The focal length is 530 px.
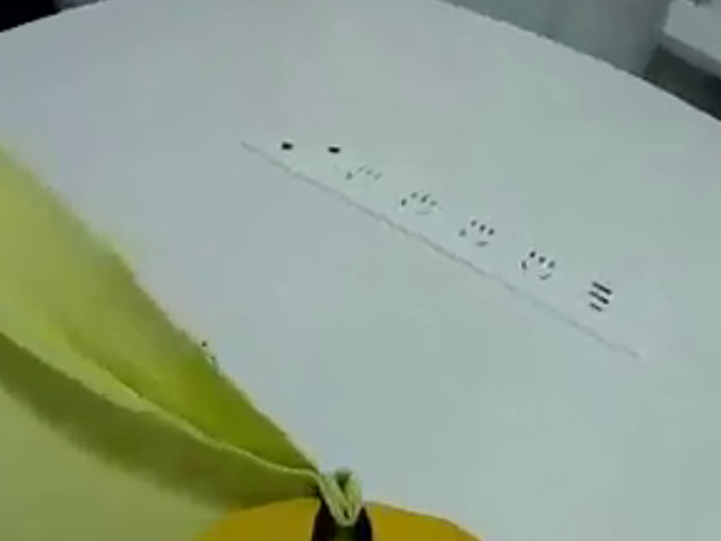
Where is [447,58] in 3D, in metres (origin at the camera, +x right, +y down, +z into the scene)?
(0.102, -0.242, 0.564)

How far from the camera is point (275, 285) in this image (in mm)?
259

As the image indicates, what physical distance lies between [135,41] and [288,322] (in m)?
0.425

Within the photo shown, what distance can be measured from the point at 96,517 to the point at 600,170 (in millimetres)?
436

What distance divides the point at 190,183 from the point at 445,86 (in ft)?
0.967

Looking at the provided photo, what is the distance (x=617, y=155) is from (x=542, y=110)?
92mm

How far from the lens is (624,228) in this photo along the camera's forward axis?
35.6 centimetres

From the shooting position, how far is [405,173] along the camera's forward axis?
1.170 ft

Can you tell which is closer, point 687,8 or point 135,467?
point 135,467

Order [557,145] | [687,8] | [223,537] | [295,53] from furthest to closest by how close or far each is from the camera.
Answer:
1. [687,8]
2. [295,53]
3. [557,145]
4. [223,537]

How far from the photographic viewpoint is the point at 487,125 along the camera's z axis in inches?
17.34

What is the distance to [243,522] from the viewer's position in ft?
0.305

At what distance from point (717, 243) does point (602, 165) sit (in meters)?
0.125

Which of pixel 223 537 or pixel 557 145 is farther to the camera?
pixel 557 145

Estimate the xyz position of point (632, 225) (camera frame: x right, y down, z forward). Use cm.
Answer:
(20.6, -3.3, 36.0)

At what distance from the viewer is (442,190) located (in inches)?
13.68

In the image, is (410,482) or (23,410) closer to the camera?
(23,410)

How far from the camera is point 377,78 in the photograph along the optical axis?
48.4 centimetres

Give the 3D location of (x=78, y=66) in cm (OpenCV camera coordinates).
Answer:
(-27.3, -20.1, 43.3)

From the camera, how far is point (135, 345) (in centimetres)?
14.9

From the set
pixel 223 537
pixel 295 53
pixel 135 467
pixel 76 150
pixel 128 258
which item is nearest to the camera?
pixel 223 537

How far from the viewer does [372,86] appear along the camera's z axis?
467 millimetres

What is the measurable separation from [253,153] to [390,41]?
0.325 meters
